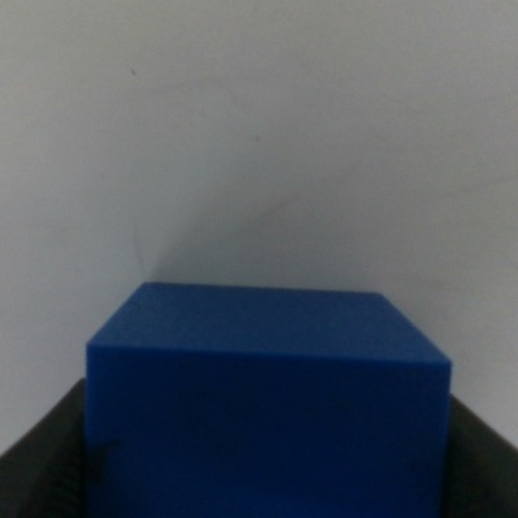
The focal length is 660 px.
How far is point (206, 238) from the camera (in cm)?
14.3
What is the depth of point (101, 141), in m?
0.142
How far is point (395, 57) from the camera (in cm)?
13.8
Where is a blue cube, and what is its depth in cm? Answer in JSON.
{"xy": [263, 401], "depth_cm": 9.4}
